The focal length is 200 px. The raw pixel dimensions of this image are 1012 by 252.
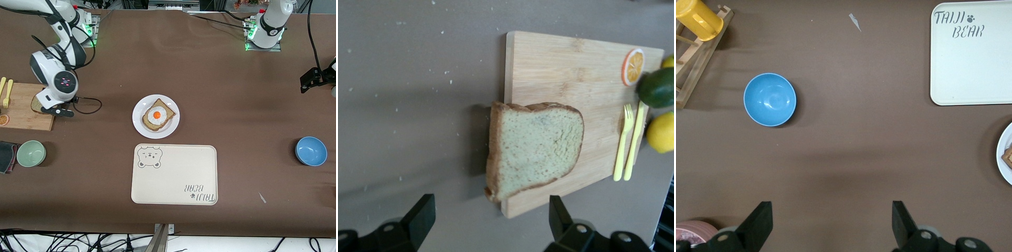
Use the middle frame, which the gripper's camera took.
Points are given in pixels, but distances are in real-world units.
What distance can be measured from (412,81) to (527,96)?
0.123 meters

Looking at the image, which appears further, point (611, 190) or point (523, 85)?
point (611, 190)

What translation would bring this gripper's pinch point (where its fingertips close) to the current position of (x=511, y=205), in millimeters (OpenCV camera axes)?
(17, 47, 112)

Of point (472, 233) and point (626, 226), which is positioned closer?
point (472, 233)

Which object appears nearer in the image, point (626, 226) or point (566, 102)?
point (566, 102)

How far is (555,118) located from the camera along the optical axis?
0.247 metres

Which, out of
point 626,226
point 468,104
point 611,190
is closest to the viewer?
point 468,104

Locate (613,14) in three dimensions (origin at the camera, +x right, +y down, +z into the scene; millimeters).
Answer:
(157, -165, 295)

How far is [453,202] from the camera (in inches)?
9.58

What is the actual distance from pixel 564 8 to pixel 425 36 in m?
0.172

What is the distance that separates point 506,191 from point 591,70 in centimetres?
20.0

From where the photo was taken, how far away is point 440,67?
7.61 inches

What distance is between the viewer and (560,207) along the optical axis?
12.9cm

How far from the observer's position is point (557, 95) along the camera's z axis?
0.862 ft

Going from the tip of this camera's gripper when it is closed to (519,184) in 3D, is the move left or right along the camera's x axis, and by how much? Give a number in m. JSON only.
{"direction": "right", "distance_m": 0.025}

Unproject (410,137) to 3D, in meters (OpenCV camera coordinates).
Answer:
(-0.094, 0.011, 0.196)

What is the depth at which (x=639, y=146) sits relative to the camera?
42.6 cm

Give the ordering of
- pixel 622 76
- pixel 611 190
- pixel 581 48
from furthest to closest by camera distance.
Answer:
pixel 611 190
pixel 622 76
pixel 581 48

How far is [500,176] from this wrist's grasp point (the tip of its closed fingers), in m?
0.063

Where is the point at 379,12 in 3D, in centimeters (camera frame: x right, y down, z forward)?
(-10.0, -9.0, 15.8)

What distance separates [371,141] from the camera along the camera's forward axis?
180mm

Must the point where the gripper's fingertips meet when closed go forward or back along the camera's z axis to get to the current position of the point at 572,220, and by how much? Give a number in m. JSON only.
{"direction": "back", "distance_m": 0.047}

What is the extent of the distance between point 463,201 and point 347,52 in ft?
0.627

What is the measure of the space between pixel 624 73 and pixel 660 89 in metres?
0.059

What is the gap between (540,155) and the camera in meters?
0.253

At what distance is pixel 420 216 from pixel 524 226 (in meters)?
0.239

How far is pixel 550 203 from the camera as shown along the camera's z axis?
14.2 cm
